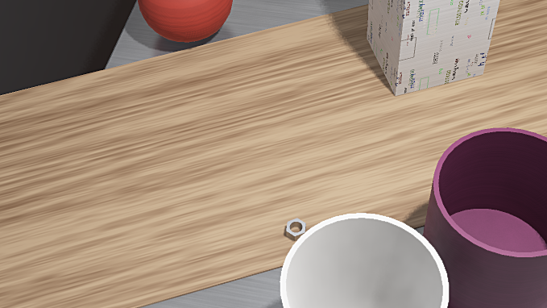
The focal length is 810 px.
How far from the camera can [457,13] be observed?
576mm

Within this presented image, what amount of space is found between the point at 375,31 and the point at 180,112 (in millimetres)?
167

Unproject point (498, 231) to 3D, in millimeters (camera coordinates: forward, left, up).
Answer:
(550, -152, -52)

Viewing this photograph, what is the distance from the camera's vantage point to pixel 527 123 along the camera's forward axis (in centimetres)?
60.9

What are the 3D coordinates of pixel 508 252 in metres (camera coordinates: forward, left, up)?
(0.443, -0.128, -0.054)

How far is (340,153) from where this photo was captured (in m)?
0.601

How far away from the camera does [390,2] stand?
23.01 inches

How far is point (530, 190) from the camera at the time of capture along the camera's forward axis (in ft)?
1.730

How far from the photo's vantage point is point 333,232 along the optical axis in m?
0.458

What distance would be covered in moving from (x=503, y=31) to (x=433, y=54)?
3.86 inches

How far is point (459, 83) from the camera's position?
25.05 inches

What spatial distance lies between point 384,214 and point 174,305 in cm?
15.8

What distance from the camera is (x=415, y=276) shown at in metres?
0.462

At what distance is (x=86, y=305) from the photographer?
536mm

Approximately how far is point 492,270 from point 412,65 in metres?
0.200

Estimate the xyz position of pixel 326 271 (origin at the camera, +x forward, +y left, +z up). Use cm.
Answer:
(48.0, -3.2, -6.9)
